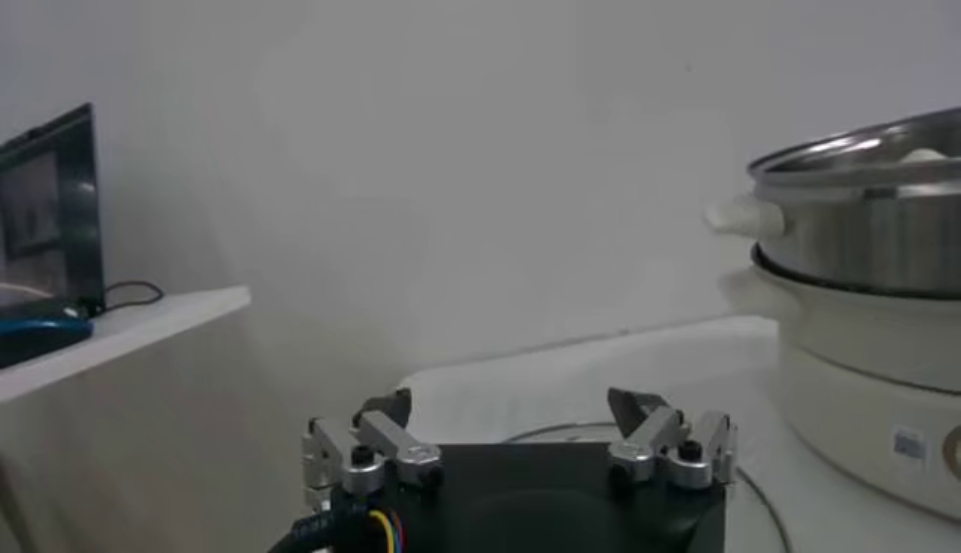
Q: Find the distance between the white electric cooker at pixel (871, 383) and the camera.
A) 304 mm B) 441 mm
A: A
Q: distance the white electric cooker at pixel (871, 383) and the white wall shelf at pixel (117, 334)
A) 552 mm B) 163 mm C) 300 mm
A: A
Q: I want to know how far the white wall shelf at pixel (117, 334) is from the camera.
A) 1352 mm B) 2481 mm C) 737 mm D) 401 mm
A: D
